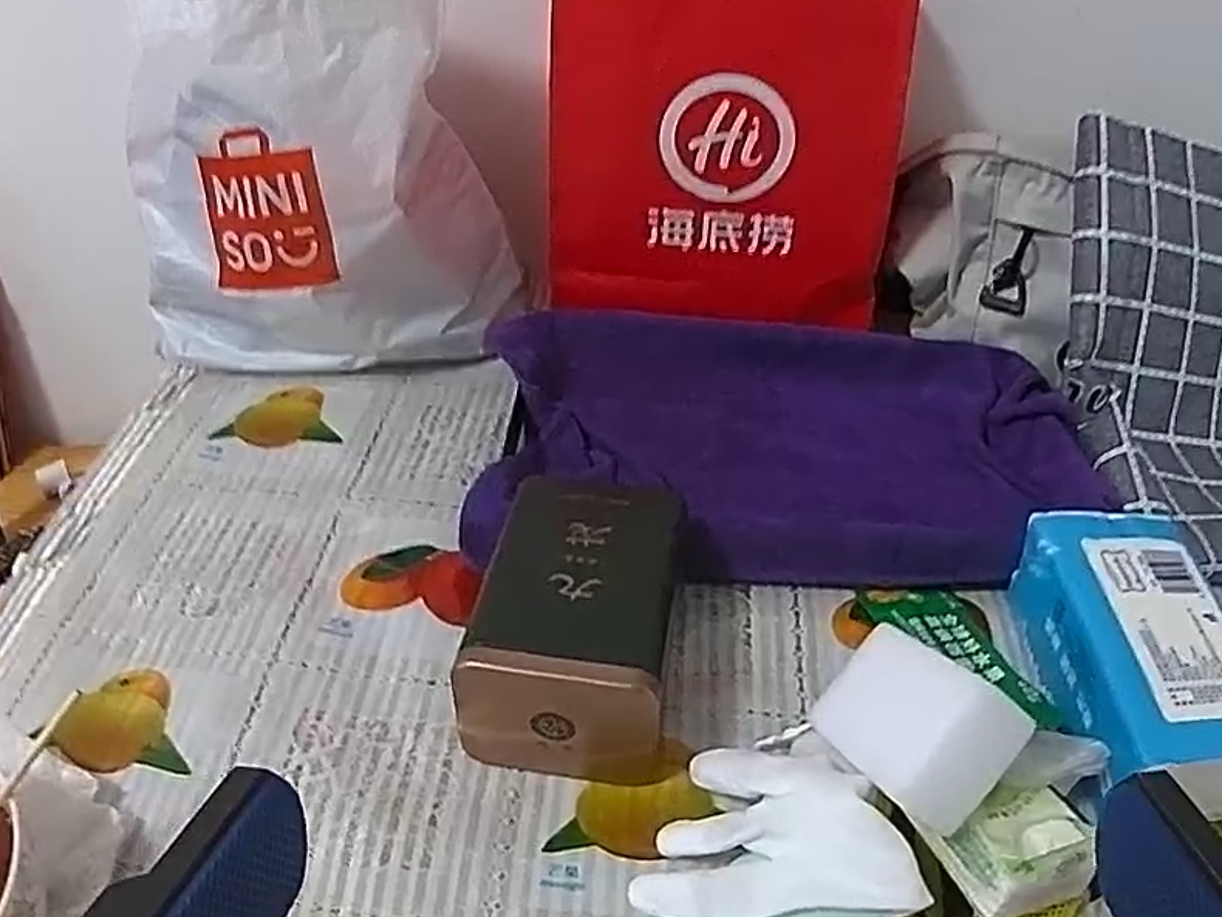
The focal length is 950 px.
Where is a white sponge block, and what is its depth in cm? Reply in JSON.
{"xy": [902, 713], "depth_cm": 31.7}
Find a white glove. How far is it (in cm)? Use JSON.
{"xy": [815, 846], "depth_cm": 30.7}
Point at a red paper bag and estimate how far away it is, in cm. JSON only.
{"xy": [721, 92], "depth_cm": 55.0}
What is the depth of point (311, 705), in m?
0.39
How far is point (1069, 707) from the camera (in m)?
0.41
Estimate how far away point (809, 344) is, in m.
0.62
